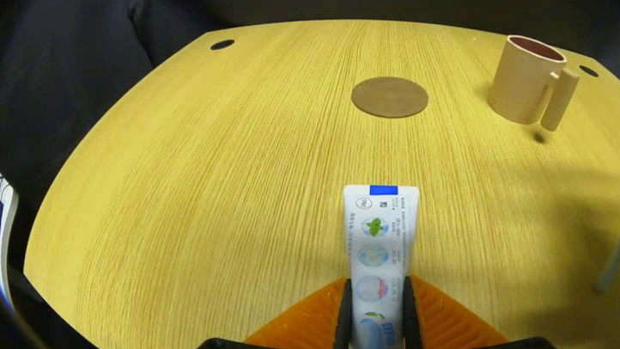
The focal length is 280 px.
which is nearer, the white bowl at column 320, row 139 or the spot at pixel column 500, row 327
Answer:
White bowl not found.
Locate the toothpaste and estimate the distance from the camera (cm).
Answer:
column 379, row 260, 12.3 cm
Where in the image can you see a round coaster?
Answer:
column 390, row 95
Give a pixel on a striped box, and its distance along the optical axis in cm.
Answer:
Striped box not found.
If I drew a straight line from the spot at pixel column 527, row 62 to the cup at column 527, row 80, how long would it be?
Answer:
2.3 cm.
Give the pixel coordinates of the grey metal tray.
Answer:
Not in the image.
